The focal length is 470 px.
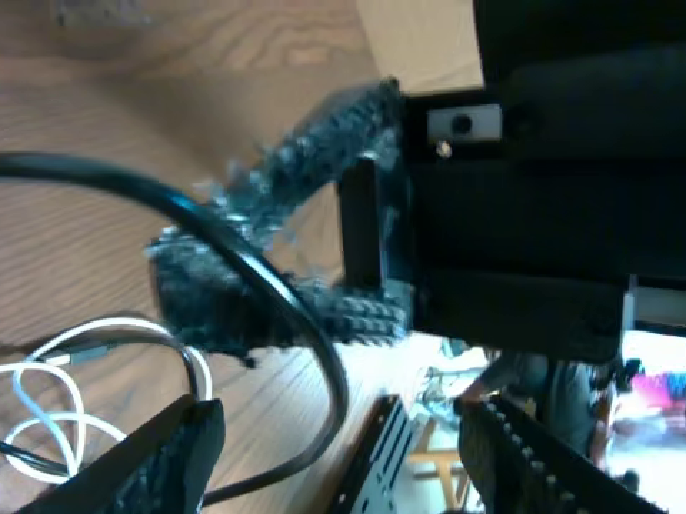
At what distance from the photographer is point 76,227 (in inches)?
10.71

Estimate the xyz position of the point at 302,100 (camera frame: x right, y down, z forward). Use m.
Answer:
(-0.046, -0.178, 0.527)

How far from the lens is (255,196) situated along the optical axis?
8.4 centimetres

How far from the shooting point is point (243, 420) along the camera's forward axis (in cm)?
35.4

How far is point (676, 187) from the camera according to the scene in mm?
83

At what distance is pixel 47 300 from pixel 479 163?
243 mm

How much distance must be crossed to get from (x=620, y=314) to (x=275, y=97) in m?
0.442

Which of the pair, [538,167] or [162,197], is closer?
[162,197]

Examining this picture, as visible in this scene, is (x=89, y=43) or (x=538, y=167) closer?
(x=538, y=167)

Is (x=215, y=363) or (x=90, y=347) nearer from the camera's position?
(x=90, y=347)

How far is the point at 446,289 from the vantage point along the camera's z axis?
115 mm

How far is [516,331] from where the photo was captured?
0.107 metres

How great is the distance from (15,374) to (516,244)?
0.245 meters

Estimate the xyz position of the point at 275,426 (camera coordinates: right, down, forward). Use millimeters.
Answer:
(-56, 140, 383)

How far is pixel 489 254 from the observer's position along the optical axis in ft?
0.355

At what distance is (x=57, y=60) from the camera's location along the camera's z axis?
11.12 inches

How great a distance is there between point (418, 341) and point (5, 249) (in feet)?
1.790

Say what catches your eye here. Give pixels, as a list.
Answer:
- black cable (242, 257)
